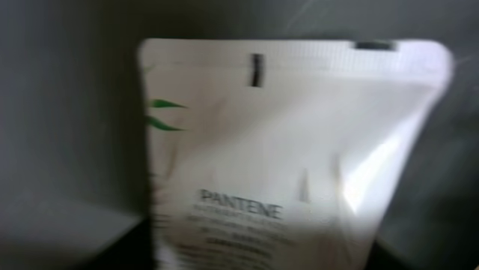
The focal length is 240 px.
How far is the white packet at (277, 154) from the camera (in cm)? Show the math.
Actual size ≈ 8.8 cm
Edges: (150, 154), (407, 154)
Apparent size = 407 - 150 = 257 px
Distance = focal length * actual size / apparent size = 240 * 8.8 / 257 = 8.2 cm
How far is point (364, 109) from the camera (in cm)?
7.5
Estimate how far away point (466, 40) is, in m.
0.074
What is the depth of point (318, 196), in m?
0.075
